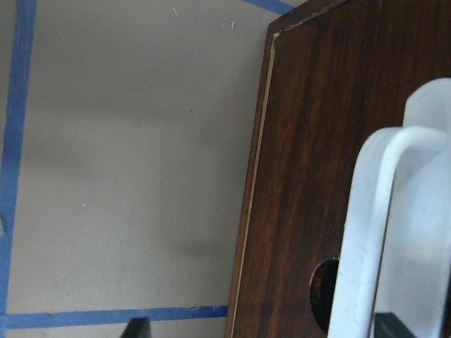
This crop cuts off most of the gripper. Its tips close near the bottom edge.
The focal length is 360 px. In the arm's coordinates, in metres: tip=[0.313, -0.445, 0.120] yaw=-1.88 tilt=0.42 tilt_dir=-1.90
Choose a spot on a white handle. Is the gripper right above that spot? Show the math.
White handle: pixel (434, 134)
Where the gripper would land: (181, 253)
Offset right in the picture ~ 0.050 m
Offset up in the picture ~ 0.080 m
Picture right, in the arm's axes = (cos(yaw), sin(yaw)) = (cos(-1.88), sin(-1.88)) = (-0.304, -0.953)
Picture up, in the arm's axes = (-sin(yaw), cos(yaw)) = (0.953, -0.304)
Move = offset right * picture right + offset up * picture up = 0.050 * (-0.304, -0.953) + 0.080 * (0.953, -0.304) = (0.061, -0.072) m
New position = tip + move = (0.313, -0.445) + (0.061, -0.072) = (0.374, -0.517) m
Distance to move = sqrt(0.061**2 + (-0.072)**2) = 0.094 m
Lined up (within 0.02 m)? 0.094 >= 0.02, so no
